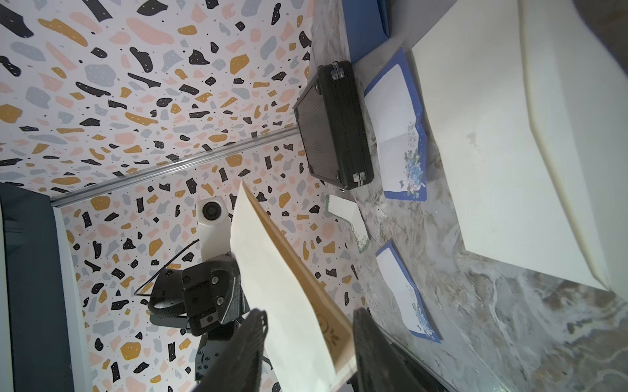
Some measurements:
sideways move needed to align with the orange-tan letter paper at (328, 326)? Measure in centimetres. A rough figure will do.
1 centimetre right
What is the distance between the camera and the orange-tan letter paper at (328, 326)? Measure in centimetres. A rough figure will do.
11 centimetres
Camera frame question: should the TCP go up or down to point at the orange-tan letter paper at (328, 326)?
Down
